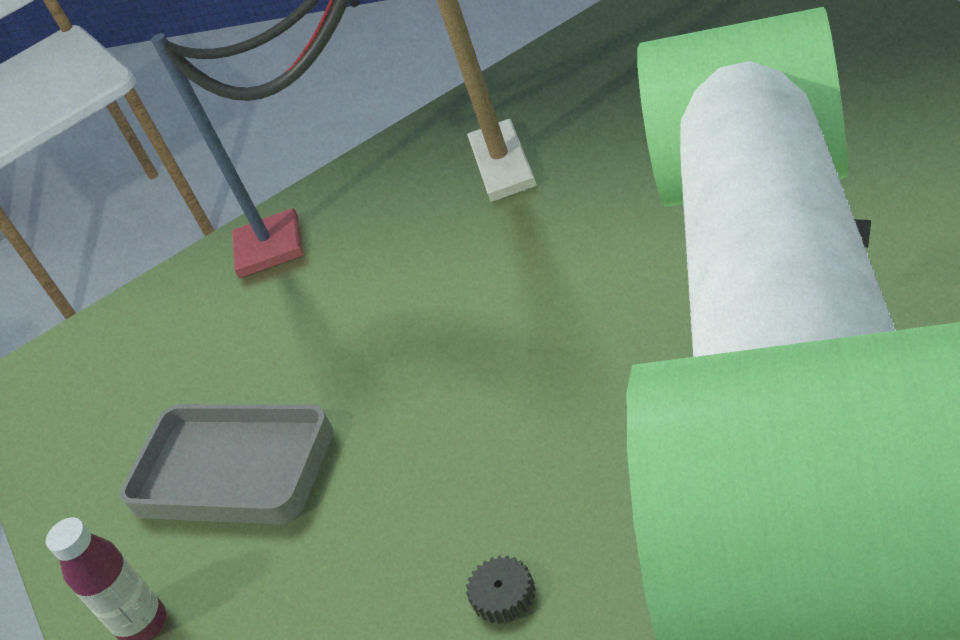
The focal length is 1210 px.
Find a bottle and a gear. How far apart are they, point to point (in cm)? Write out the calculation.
Bottle: pixel (106, 581), depth ≈ 93.0 cm
Gear: pixel (500, 589), depth ≈ 90.4 cm
Difference across the image ≈ 30.1 cm
Depth difference = 93.0 − 90.4 = 2.6 cm
Distance = √(difference across the image² + depth difference²) = √(30.1² + 2.6²) = 30.2 cm
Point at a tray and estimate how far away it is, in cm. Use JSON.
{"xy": [228, 463], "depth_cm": 109.6}
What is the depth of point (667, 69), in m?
0.714
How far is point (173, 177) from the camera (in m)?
2.831
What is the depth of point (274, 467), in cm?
107.6
